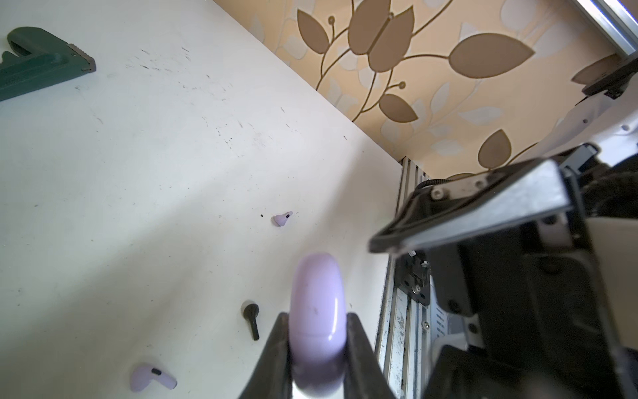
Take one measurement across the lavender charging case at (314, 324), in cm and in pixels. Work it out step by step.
Physical size ≈ 1.9 cm
Edge pixels: (289, 324), (345, 324)
Apparent size = 345 − 289 = 56 px
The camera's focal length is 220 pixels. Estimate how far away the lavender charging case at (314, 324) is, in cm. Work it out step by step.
Depth = focal length × physical size / apparent size = 220 × 1.9 / 56 = 7.5 cm
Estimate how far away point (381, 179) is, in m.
0.520
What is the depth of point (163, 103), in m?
0.321
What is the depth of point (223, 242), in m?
0.262
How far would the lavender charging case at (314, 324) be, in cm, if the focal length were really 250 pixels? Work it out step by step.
Depth = focal length × physical size / apparent size = 250 × 1.9 / 56 = 8.5 cm
